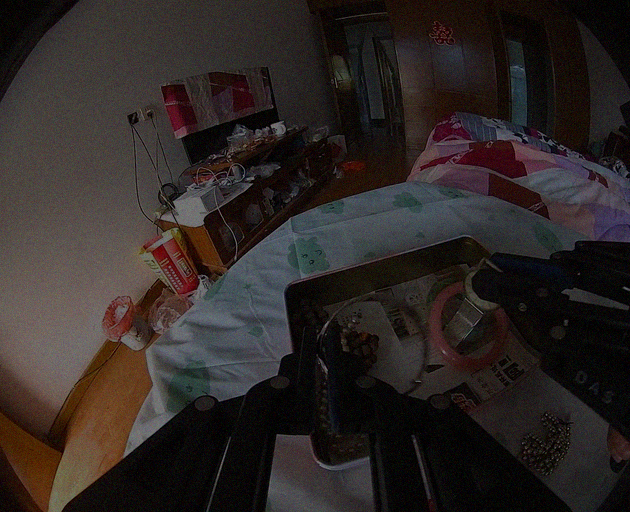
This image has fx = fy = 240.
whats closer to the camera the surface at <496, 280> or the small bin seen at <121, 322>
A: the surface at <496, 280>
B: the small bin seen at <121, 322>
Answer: A
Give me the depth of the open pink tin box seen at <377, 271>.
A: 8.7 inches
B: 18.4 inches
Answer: A
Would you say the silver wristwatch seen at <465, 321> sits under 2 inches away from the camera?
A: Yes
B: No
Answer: B
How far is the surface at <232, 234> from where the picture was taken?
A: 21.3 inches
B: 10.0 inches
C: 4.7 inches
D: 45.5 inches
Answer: D
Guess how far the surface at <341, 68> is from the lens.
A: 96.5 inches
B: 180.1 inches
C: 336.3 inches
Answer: A
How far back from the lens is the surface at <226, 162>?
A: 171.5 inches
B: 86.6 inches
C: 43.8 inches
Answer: C
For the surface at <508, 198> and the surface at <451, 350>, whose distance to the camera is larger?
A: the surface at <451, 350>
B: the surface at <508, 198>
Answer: B
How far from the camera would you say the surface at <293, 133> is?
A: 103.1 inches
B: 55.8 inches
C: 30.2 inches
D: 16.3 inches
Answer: B
